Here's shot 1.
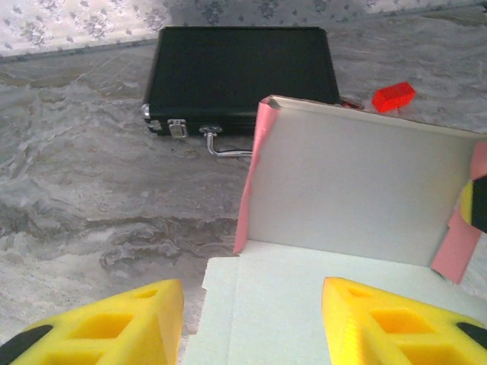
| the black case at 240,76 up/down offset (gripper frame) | Up by 2 cm |
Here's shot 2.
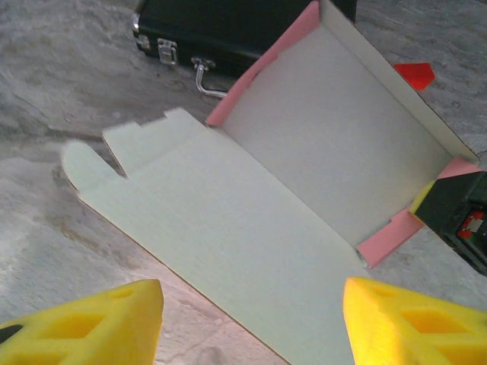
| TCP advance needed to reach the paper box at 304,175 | 19 cm |
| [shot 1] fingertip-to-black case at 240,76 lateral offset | Left by 2 cm |
